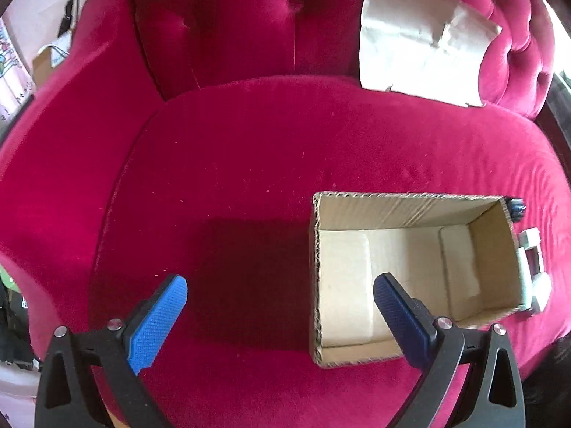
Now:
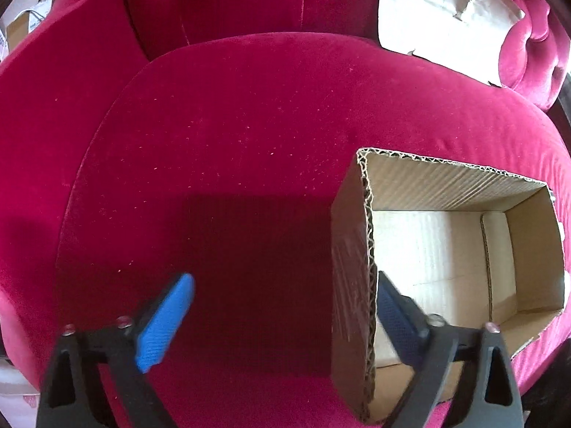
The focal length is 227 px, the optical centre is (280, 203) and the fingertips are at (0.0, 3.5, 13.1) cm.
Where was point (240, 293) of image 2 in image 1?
[245, 292]
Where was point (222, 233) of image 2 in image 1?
[230, 248]
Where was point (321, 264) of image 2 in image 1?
[303, 269]
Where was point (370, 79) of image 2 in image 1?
[348, 122]
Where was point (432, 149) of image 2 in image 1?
[395, 179]
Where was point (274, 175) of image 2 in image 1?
[269, 206]
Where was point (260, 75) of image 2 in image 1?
[259, 121]
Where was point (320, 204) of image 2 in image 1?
[302, 226]
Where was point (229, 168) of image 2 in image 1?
[234, 200]
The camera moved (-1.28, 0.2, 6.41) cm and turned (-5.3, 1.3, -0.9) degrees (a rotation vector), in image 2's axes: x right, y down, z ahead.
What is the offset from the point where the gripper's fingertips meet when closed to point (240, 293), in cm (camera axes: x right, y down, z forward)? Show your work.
Match in image 1: (245, 292)
Lens distortion: small
With the camera's turn undone = (245, 292) rotated by (5.3, -1.3, 0.9) degrees = (240, 268)
Parallax in y = 268 - 293 = -25 px
Pixels from centre = 268 - 203 = 65 px
Depth = (focal length · move down - pixels from centre · move ahead) / parallax = (227 · 0.2 - 65 · 6.41) / (-25) = (45.4 - 416.65) / (-25) = -371.25 / (-25) = 14.8 cm
Right of the camera ≈ -2.8 cm
Down from the camera ≈ 6.3 cm
From the fingertips = (right, down, depth) - fingertips = (-2.8, 6.3, 14.8) - (0.0, 3.5, 13.1) = (-2.8, 2.8, 1.7) cm
Between the fingers? no
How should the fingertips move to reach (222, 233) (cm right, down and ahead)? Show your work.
Match in image 1: (230, 248)
Lens distortion: small
With the camera's turn undone = (230, 248) rotated by (5.3, -1.3, 0.9) degrees = (225, 226)
Parallax in y = 226 - 233 = -7 px, too small to triangulate
Depth ≈ 15.9 cm
Right of the camera = (x - centre x) · depth / focal length = (222 - 280) · 15.9 / 227 = -4.1 cm
Down from the camera = (y - centre y) · depth / focal length = (233 - 203) · 15.9 / 227 = 2.1 cm
From the fingertips = (right, down, depth) - fingertips = (-4.1, 2.1, 15.9) - (0.0, 3.5, 13.1) = (-4.1, -1.4, 2.8) cm
Between the fingers? no
